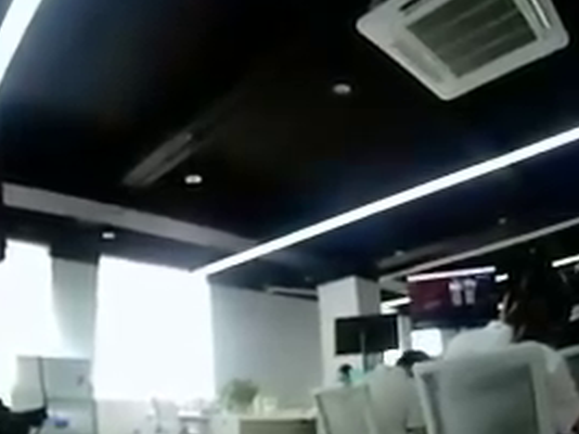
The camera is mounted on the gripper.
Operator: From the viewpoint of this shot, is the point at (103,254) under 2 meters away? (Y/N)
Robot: N
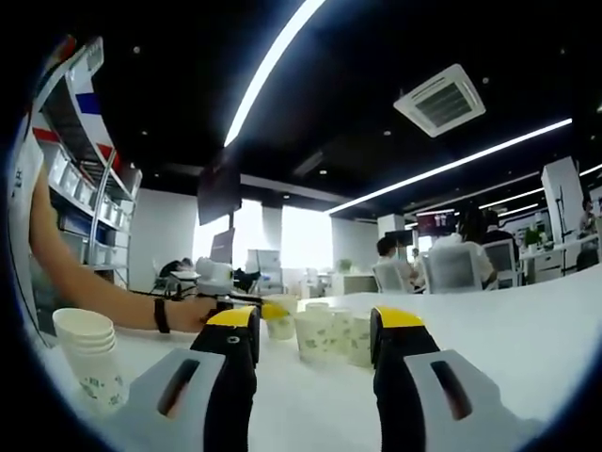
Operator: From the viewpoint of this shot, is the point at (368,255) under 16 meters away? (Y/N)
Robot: Y
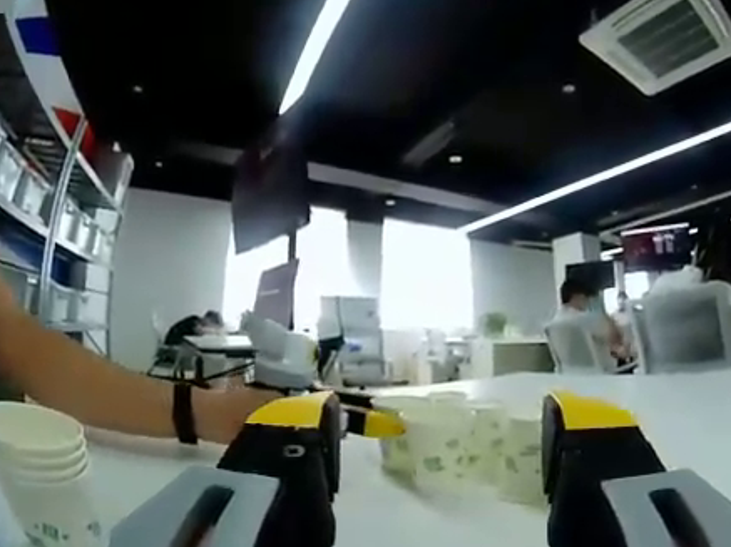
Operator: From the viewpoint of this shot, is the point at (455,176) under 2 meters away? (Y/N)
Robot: N
